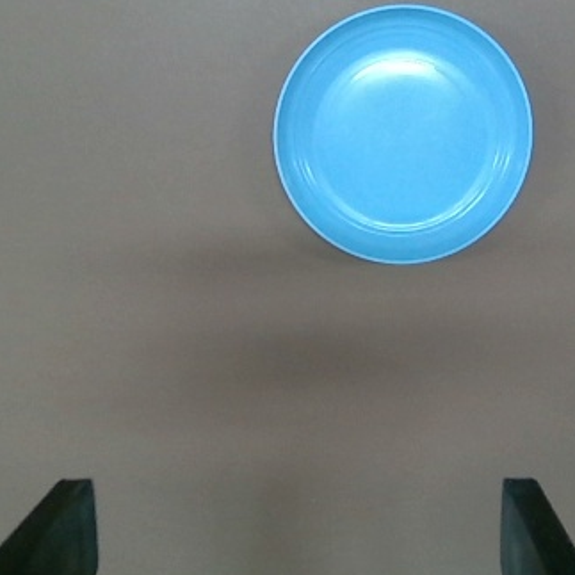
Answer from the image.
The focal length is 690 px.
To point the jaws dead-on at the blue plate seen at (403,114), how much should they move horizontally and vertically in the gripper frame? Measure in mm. Right 56mm and up 121mm
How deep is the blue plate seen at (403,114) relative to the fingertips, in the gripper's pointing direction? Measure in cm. 38.4cm
